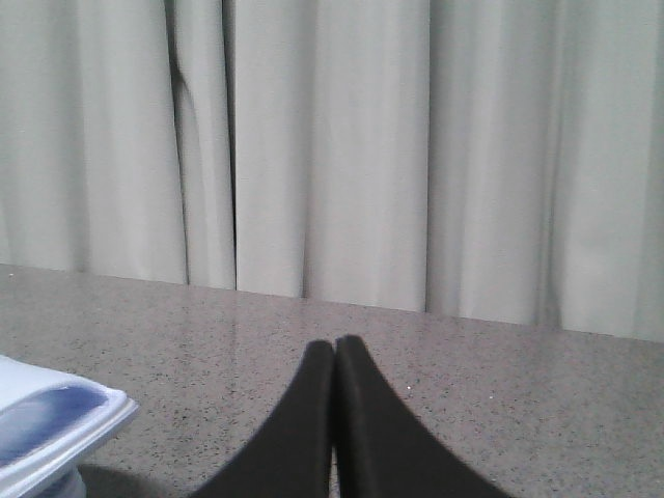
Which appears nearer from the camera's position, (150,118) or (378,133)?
(378,133)

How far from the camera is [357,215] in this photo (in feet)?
2.21

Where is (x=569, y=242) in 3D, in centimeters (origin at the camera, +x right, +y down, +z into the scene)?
(28.5, 0.5, 62.6)

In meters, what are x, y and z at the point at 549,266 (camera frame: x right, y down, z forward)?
(0.270, 0.035, 0.646)

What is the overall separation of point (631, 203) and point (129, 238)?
2.182 feet

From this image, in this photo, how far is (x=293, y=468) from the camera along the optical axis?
6.7 cm

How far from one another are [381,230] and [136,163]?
0.36 m

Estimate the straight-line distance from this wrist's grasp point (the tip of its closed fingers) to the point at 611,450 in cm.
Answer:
36.7

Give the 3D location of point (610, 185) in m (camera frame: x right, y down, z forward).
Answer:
(0.322, -0.062, 0.600)

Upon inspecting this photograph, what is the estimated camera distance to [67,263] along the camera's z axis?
2.520 ft

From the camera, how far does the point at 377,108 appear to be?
2.082 feet

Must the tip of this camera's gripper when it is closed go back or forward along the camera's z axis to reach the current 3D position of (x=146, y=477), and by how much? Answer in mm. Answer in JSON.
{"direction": "forward", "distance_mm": 220}

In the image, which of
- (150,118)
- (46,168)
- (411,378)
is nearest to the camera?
(411,378)

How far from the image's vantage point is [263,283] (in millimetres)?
707

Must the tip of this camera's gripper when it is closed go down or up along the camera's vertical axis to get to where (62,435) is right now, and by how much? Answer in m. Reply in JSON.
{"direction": "down", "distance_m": 0.065}

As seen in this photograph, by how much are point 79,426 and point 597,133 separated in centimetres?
58.7

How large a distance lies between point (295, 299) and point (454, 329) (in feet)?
0.71

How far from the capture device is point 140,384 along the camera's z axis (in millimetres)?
453

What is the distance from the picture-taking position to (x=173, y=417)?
0.41 meters

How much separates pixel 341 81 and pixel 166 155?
26.2 centimetres

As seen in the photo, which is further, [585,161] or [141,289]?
[141,289]

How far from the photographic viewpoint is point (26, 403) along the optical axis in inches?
9.77

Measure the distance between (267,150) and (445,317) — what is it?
31.6cm

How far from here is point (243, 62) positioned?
65.0 cm

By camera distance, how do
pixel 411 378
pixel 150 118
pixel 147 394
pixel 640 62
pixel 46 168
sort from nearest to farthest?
pixel 147 394, pixel 411 378, pixel 640 62, pixel 150 118, pixel 46 168

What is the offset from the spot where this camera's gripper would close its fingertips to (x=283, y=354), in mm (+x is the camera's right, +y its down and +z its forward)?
(-55, 88, 409)

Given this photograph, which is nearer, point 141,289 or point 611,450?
point 611,450
